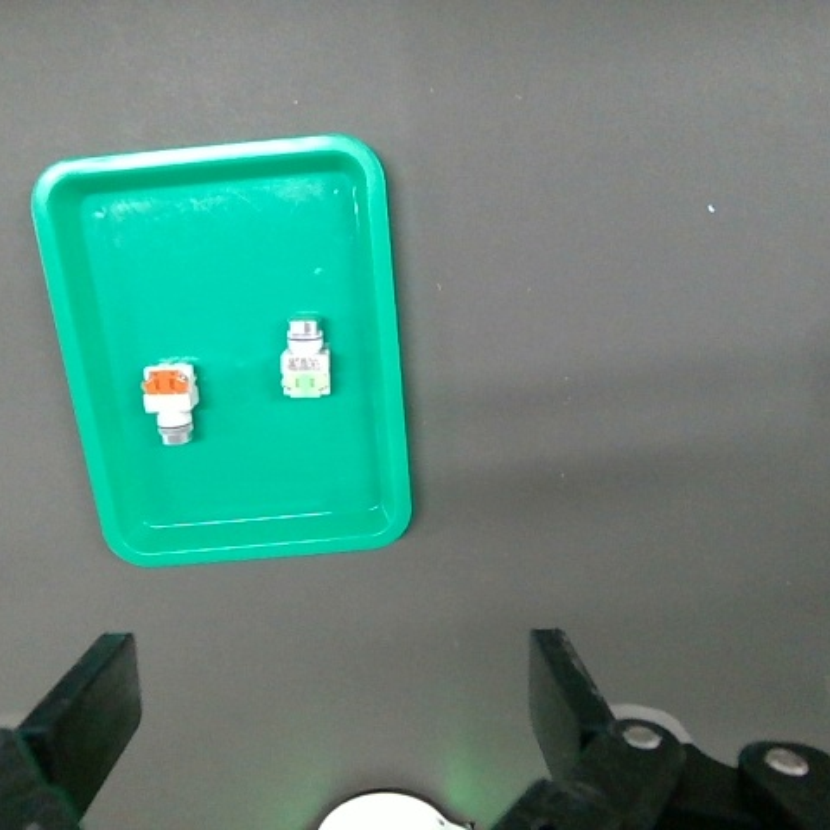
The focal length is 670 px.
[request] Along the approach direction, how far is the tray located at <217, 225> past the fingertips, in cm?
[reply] Something like 37.6 cm.
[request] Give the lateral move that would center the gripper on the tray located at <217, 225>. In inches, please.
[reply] 4.6 in to the left, roughly.
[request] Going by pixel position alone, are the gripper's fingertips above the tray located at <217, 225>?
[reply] No.
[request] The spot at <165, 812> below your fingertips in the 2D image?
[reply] Yes.
